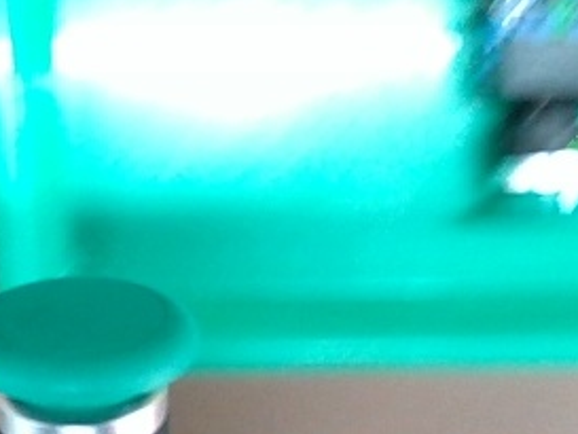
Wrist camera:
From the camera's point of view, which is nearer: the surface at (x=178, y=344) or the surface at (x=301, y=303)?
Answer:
The surface at (x=178, y=344).
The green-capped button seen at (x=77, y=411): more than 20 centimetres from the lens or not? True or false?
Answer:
False.
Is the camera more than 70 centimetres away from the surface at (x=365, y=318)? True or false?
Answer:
False.
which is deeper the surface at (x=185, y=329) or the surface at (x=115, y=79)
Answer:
The surface at (x=115, y=79).
